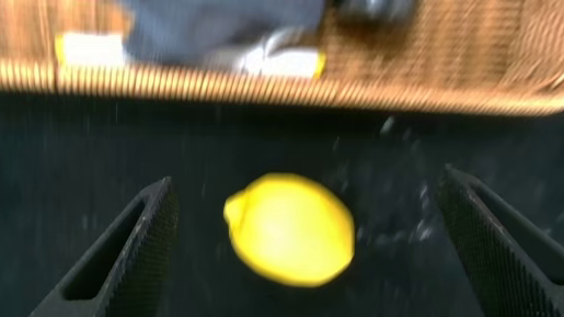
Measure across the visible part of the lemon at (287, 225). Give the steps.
True span ≈ 7.4 cm
Edge pixels: (258, 180), (325, 282)
Span in the image = √((325 − 258)² + (282 − 180)²) = 122 px
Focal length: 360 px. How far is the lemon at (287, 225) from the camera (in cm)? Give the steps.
Distance from the camera = focal length × true span / span in the image = 360 × 7.4 / 122 = 21.8 cm
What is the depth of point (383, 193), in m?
0.259
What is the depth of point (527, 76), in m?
0.215
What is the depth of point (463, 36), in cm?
22.9
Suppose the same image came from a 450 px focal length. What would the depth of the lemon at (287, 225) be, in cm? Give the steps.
Distance from the camera = focal length × true span / span in the image = 450 × 7.4 / 122 = 27.3 cm
